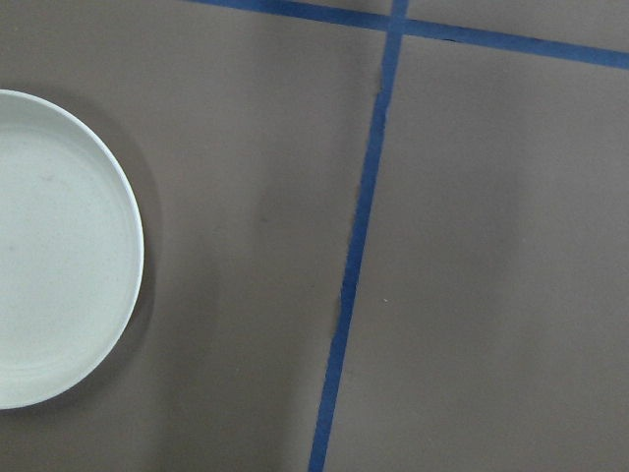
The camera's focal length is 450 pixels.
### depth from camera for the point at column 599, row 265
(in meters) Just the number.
0.290

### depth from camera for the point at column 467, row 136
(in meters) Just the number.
0.293

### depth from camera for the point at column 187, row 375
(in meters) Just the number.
0.308

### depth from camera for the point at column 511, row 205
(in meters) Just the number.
0.292

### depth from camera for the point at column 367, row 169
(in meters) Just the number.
0.298

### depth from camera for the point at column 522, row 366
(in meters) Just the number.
0.294

